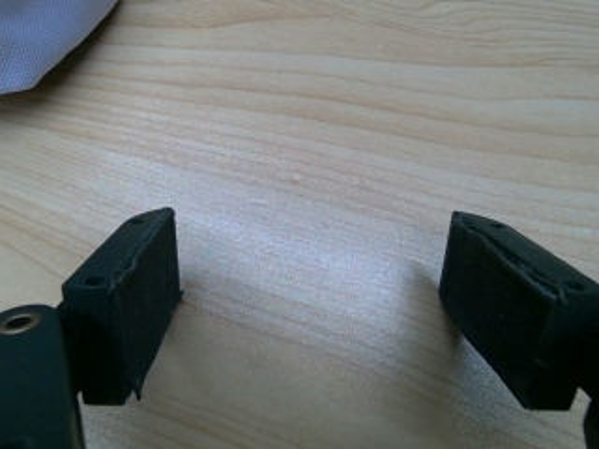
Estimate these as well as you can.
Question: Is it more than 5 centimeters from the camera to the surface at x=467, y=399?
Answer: yes

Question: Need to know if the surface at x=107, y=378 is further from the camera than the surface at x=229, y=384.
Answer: no

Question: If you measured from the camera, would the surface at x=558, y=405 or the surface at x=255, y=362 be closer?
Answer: the surface at x=558, y=405

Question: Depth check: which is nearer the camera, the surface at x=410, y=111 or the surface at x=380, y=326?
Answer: the surface at x=380, y=326

